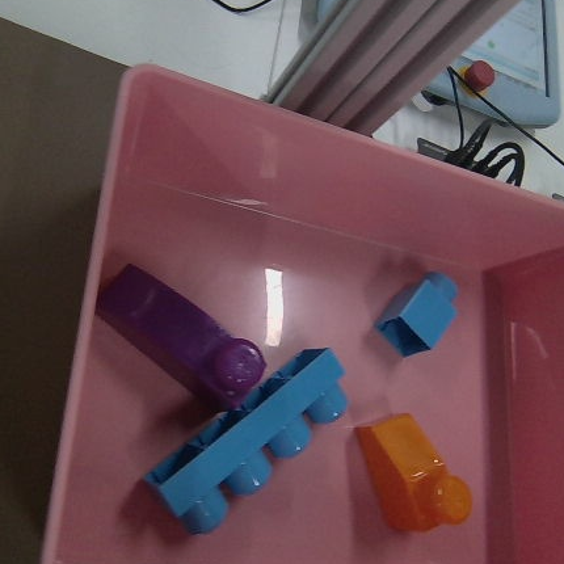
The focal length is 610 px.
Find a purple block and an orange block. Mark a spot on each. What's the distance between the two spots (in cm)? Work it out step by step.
Purple block: at (217, 365), depth ≈ 32.5 cm
Orange block: at (421, 497), depth ≈ 35.4 cm
Gap in the image plane ≈ 14.2 cm
Depth gap = 35.4 - 32.5 = 2.9 cm
Distance = sqrt(gap in the image plane^2 + depth gap^2) = sqrt(14.2^2 + 2.9^2) = 14.5 cm
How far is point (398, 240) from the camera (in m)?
0.433
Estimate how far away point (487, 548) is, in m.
0.404
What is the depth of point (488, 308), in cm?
46.1
